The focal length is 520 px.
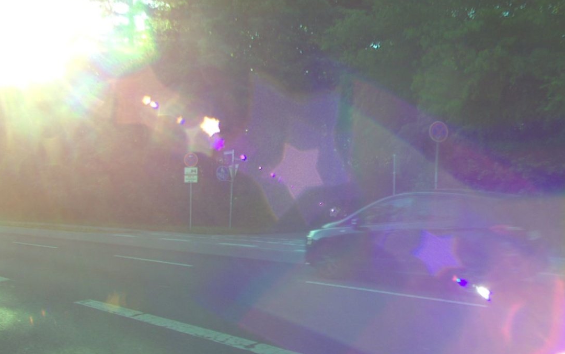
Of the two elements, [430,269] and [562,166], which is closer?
[430,269]

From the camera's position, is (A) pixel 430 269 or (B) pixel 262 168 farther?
(B) pixel 262 168

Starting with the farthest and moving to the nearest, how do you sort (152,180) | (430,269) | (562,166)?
(152,180) → (562,166) → (430,269)

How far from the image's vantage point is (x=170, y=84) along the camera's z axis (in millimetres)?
24511

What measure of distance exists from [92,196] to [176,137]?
10.8 metres

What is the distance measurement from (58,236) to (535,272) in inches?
705

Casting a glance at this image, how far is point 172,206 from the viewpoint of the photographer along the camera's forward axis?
26145 millimetres

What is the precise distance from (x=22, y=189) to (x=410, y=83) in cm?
3018

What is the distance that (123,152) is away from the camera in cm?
3279

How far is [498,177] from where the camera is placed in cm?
1463

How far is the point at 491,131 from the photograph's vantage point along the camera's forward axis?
1624 centimetres

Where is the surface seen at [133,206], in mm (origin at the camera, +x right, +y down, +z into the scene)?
(-7984, 1549, 28165)

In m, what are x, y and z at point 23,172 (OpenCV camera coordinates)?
(-16.21, -0.26, 33.28)

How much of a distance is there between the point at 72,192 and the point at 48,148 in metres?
8.60

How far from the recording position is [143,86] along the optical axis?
1142 inches

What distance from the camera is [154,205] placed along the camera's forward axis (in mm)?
27052

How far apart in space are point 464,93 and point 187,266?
1070 centimetres

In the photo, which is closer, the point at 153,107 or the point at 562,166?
the point at 562,166

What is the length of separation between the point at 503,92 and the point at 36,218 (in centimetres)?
2995

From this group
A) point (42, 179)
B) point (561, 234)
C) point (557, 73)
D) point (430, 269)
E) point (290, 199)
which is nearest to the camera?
point (561, 234)

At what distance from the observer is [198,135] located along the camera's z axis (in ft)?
79.9

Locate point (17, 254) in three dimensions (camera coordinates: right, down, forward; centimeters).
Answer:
(-686, 196, 1372)

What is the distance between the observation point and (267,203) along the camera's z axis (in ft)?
81.9
